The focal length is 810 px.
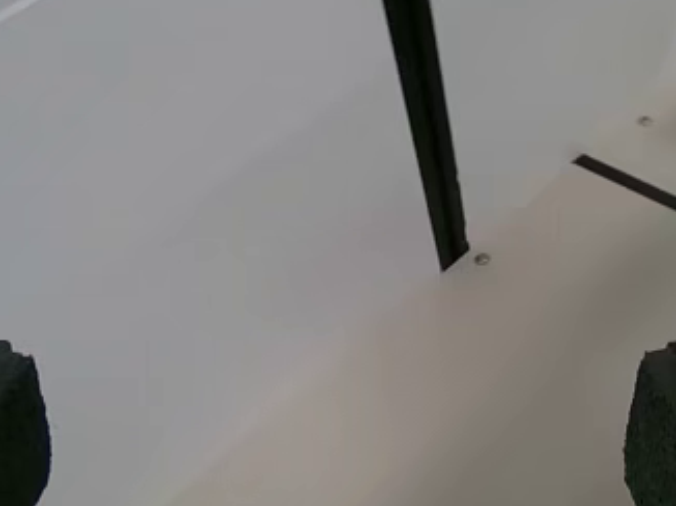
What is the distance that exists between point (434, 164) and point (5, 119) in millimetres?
356

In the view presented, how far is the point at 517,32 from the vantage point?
684 mm

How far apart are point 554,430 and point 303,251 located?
0.247 meters

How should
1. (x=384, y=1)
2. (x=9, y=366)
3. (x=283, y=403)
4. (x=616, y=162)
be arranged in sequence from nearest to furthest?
(x=9, y=366) → (x=384, y=1) → (x=283, y=403) → (x=616, y=162)

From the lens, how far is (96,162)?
0.496 meters

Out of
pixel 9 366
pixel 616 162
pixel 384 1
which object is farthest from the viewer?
pixel 616 162

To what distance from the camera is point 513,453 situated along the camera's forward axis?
63.1cm

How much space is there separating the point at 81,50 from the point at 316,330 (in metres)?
0.316

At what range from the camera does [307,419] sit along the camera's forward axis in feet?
2.308

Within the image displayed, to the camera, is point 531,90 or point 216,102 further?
point 531,90

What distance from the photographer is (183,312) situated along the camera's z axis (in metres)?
0.589

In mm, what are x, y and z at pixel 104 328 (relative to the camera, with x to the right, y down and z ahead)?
(-155, 51, 551)

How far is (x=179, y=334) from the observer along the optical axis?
596mm

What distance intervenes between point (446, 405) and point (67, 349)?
0.309 meters

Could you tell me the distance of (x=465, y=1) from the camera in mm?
628

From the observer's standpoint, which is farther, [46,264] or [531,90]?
[531,90]

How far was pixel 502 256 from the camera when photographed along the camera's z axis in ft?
2.539

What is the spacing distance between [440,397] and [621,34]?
402 millimetres

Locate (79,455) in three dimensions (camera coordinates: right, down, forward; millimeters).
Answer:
(-184, 145, 585)

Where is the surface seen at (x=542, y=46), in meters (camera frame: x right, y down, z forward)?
(0.182, -0.182, 0.714)

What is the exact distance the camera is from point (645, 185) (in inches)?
31.14

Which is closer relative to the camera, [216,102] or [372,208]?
[216,102]

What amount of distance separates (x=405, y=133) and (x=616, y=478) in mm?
315
